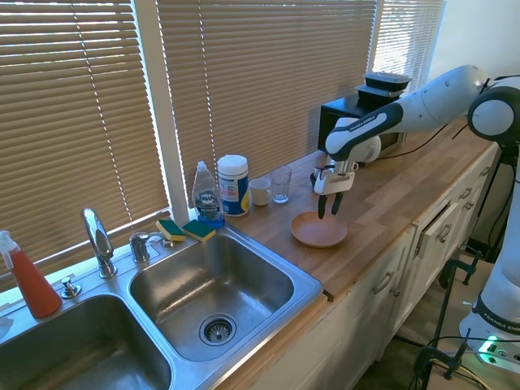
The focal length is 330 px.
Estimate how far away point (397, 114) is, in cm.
79.7
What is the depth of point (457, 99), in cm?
71.2
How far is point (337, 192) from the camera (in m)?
1.17
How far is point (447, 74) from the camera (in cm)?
73.1
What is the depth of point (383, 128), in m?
0.83
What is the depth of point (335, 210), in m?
1.18
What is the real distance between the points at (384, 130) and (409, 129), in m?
0.06
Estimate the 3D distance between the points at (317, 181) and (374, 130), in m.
0.27
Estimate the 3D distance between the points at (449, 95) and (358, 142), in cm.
24.0
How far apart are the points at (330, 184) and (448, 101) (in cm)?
43.2
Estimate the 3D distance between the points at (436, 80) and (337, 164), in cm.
38.8
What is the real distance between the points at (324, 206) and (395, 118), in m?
0.40
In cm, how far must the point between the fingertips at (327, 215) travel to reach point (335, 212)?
4.2
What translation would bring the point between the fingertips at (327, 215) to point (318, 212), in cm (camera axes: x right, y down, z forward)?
-3.6, -1.4, -3.8
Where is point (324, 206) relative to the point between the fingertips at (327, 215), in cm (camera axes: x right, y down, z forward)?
-2.0, -3.4, -5.6
